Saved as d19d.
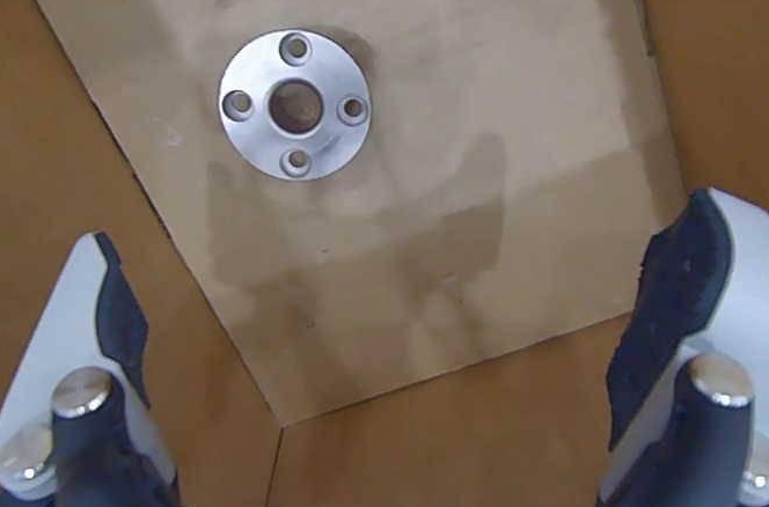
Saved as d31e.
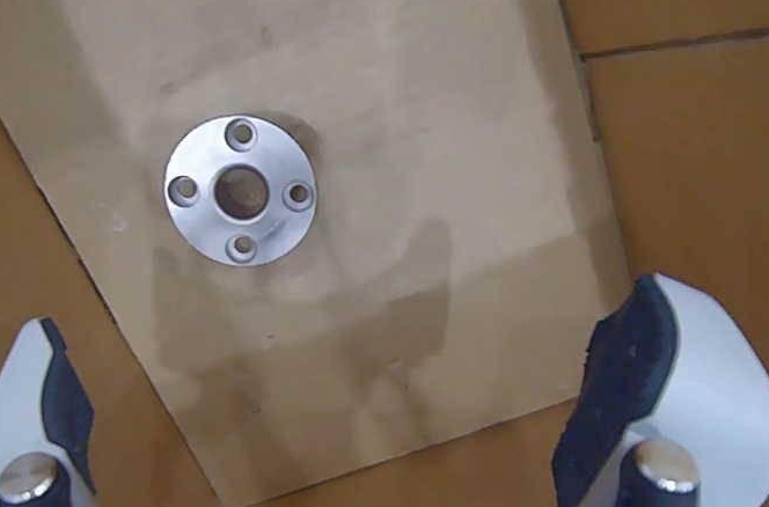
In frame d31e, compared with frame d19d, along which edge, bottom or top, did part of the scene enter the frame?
Top
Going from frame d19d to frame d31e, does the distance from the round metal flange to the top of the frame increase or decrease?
Increase
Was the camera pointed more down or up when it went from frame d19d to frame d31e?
Up
